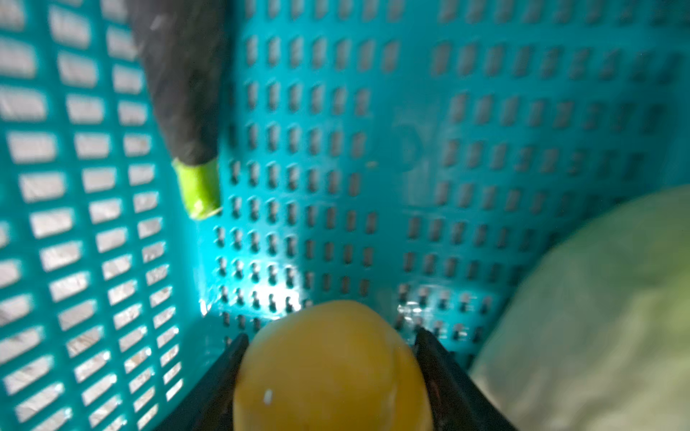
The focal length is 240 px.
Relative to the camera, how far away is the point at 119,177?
0.088 metres

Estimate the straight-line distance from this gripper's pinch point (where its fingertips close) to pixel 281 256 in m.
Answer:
0.043

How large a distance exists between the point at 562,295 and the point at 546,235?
0.029m

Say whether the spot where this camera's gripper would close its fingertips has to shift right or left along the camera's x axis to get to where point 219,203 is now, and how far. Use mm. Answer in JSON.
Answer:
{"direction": "left", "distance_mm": 43}

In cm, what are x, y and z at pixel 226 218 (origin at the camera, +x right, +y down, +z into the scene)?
(-5.1, 0.4, 11.6)

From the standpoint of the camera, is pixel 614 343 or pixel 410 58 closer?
pixel 614 343

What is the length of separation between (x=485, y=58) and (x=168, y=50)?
10.5 centimetres

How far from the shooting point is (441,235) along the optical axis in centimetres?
10.3

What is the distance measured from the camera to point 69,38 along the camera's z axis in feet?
0.232

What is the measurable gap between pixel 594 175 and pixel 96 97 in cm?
17.6

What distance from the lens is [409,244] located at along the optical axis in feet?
0.348

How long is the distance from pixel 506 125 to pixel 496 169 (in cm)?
1.5

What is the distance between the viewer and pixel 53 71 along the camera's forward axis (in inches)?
2.71

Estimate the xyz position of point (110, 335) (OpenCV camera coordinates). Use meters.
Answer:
(-0.086, 0.046, 0.093)

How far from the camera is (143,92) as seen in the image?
3.55 inches

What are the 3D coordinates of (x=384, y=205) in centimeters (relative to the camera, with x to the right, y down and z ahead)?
(2.2, -0.1, 10.3)

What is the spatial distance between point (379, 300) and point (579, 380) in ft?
0.220

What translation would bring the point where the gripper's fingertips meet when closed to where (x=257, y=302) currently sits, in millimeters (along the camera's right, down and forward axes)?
(-39, -4, 34)

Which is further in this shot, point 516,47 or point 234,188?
point 234,188

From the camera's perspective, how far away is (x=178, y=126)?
8.0cm

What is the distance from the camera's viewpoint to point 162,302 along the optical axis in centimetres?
11.2

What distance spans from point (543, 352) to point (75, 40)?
16.9cm

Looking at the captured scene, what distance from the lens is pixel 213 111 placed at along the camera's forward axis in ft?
0.285

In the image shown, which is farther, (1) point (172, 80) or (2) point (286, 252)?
(2) point (286, 252)

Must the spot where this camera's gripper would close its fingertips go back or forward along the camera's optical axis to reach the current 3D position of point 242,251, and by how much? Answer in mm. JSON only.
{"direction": "forward", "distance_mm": 25}
